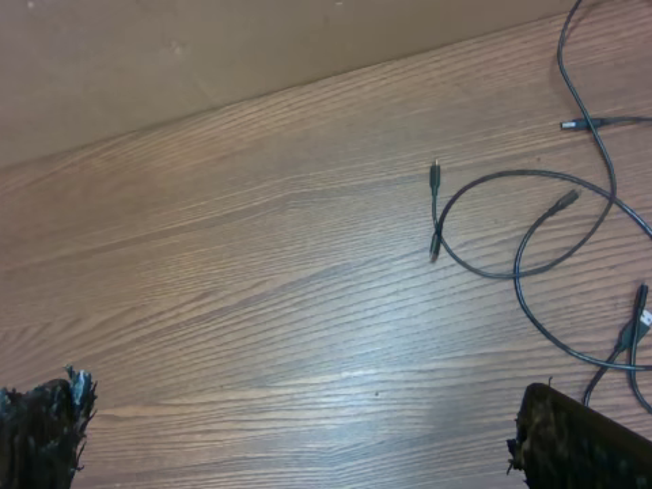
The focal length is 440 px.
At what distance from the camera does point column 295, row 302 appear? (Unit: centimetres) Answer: Approx. 51.5 centimetres
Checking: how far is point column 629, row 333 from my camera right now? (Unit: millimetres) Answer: Approx. 443 millimetres
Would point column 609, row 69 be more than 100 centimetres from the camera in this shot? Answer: Nope
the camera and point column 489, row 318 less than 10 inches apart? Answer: Nope
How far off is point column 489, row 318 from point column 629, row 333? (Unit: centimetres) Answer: Approx. 12.9 centimetres
